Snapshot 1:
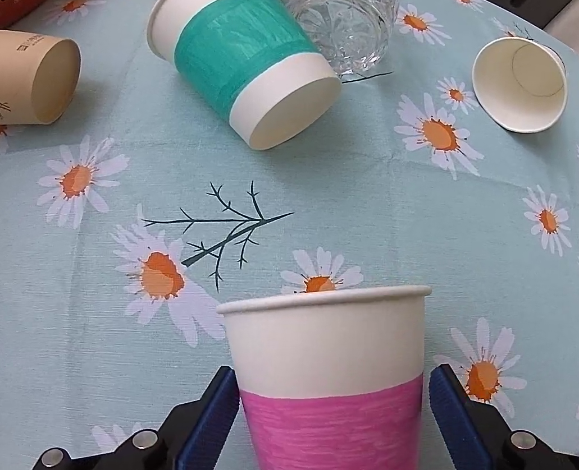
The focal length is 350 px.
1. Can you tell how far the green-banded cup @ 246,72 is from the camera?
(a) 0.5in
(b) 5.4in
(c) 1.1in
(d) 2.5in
(b)
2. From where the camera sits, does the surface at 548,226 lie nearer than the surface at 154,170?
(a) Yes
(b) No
(b)
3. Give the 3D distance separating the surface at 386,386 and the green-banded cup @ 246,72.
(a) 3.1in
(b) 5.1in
(b)
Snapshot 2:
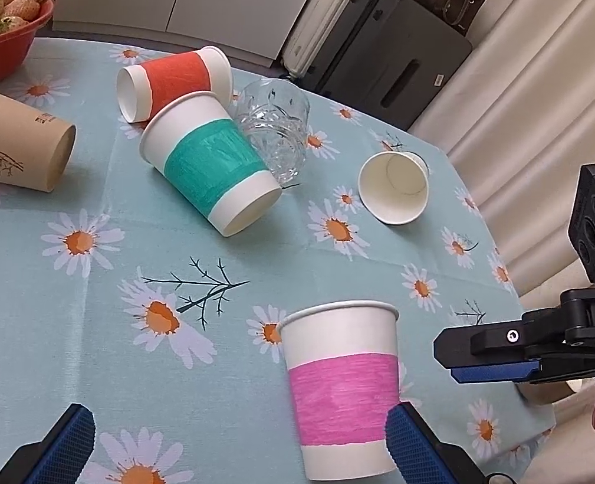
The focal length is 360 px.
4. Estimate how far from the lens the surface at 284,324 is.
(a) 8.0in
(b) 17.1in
(a)
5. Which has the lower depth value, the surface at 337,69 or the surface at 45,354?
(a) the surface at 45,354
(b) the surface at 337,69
(a)
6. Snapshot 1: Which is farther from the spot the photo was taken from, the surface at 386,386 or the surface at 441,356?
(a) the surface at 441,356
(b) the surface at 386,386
(a)
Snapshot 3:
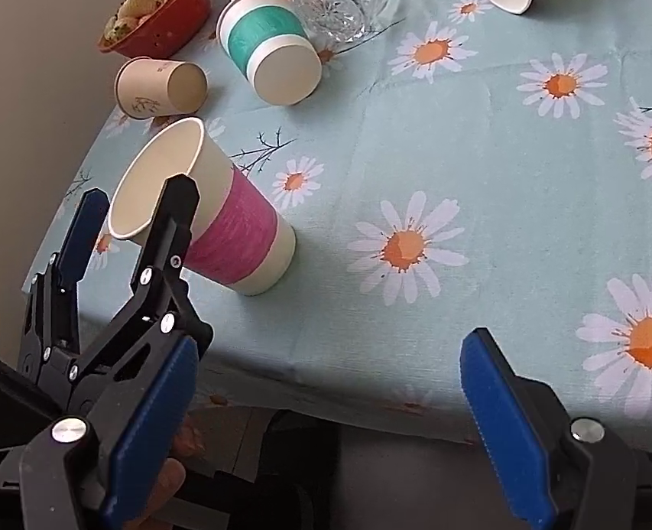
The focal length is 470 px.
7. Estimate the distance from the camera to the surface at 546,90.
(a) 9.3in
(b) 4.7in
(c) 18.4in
(a)
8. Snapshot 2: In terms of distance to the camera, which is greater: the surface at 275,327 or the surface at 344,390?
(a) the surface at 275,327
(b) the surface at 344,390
(a)
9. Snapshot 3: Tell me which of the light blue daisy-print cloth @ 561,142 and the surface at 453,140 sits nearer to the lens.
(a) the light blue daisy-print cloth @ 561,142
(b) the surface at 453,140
(a)
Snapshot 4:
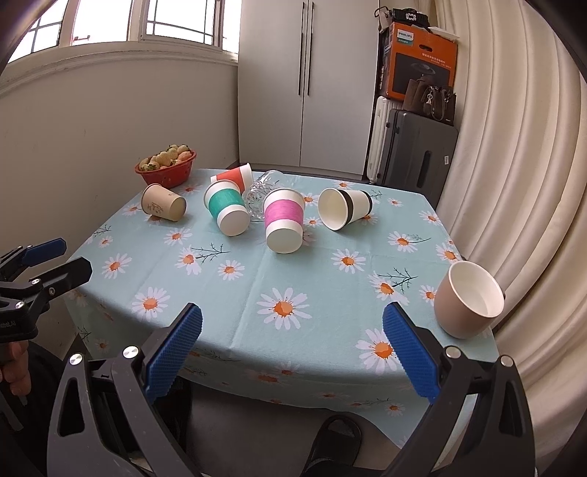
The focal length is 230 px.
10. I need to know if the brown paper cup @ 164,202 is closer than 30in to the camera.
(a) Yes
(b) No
(a)
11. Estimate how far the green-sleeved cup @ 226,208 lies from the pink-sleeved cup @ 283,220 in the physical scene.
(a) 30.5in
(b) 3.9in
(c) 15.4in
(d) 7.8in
(b)
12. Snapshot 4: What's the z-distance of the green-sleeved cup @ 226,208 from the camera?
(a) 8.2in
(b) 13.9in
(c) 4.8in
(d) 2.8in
(b)
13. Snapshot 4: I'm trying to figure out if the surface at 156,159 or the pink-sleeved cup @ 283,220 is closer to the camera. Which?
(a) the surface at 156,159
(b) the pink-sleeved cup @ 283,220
(b)
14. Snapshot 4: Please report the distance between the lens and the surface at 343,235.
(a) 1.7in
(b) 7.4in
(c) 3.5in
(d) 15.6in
(d)
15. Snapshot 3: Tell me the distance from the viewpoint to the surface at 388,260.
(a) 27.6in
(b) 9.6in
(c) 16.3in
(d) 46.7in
(b)
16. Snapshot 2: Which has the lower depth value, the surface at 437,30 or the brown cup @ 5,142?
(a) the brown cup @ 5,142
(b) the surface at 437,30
(a)
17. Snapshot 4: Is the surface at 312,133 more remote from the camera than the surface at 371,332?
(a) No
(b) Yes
(b)
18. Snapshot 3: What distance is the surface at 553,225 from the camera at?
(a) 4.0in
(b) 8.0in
(b)
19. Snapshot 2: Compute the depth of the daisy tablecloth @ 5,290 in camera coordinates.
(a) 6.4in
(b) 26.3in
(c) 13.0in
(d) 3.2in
(a)
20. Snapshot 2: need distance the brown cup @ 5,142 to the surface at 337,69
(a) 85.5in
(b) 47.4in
(b)
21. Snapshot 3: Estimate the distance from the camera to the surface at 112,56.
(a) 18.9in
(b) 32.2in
(b)
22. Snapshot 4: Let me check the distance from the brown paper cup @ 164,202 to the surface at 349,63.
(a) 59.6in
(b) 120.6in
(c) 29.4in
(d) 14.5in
(a)
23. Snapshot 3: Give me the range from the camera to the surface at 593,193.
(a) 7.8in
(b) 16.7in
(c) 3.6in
(a)
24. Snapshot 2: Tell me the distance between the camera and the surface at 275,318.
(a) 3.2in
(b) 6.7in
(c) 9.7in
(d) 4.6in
(c)
